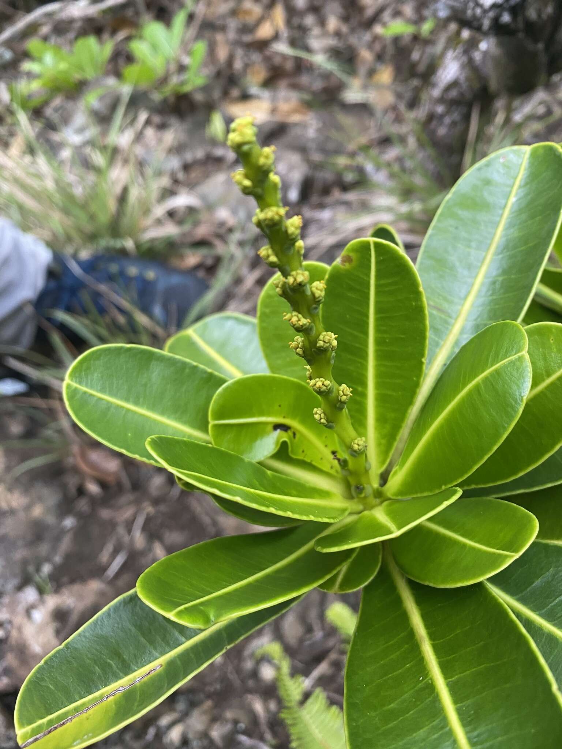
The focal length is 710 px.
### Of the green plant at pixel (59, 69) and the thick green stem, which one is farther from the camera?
green plant

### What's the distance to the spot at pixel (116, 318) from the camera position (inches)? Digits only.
27.9

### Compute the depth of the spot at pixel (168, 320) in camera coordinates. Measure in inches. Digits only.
27.8

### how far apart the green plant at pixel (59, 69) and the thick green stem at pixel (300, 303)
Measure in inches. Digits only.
34.9

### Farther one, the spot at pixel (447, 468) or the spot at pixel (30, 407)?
spot at pixel (30, 407)

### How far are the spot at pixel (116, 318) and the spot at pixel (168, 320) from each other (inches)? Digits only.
2.1

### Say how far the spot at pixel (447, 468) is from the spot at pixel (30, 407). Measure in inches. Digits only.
21.5

